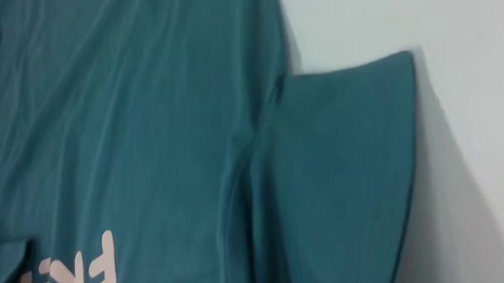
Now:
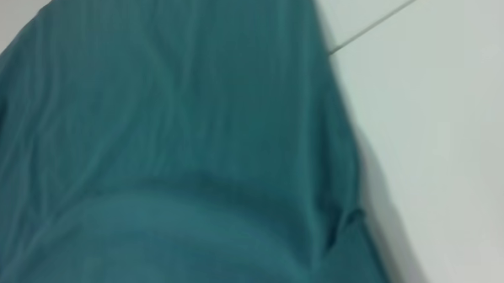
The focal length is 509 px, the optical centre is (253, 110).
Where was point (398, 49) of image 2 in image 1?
out of view
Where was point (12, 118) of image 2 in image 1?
[5, 43]
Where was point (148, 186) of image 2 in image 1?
[116, 85]
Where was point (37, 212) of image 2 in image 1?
[26, 121]
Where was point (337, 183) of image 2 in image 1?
[267, 59]
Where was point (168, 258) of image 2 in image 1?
[131, 142]
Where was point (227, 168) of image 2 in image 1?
[180, 60]
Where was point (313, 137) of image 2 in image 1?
[250, 24]
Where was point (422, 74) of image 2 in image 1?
out of view
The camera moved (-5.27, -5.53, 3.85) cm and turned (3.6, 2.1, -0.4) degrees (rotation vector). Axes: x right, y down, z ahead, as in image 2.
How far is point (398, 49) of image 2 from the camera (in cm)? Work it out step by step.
Same point in image 1: out of view, so can't triangulate
Estimated depth ≈ 31.3 cm
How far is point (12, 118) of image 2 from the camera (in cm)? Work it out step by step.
Same point in image 1: (5, 43)
Lens distortion: small
Without the rotation = (5, 43) rotated by (-3.6, -2.1, 0.4) degrees = (-16, 73)
Parallax in y = 73 - 118 = -45 px
Pixels from centre = 73 - 110 = -37 px
Depth = (focal length · move down - pixels from centre · move ahead) / parallax = (509 · (-5.53) - (-37) · 3.85) / (-45) = (-2814.77 - (-142.45)) / (-45) = -2672.32 / (-45) = 59.4 cm
